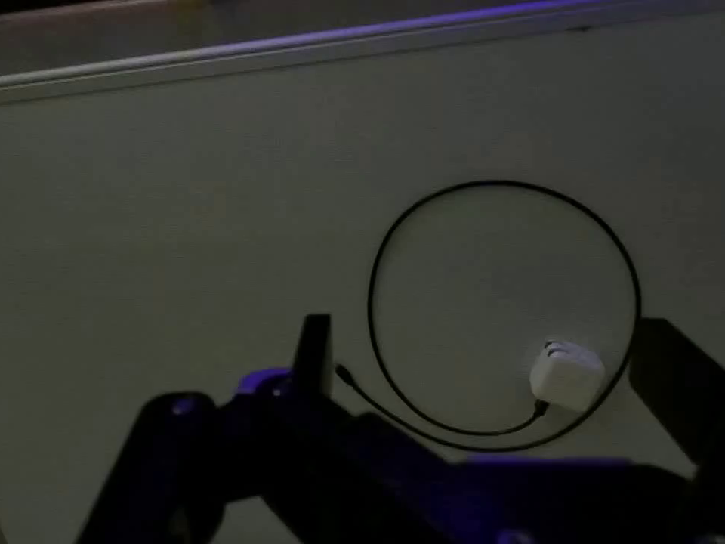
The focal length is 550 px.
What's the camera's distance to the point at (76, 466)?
56.8 centimetres.

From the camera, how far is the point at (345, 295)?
45.6 centimetres.

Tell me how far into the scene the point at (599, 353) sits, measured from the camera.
44.3 centimetres.

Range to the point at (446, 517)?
7.2 centimetres.

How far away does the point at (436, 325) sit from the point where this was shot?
45.4 centimetres.

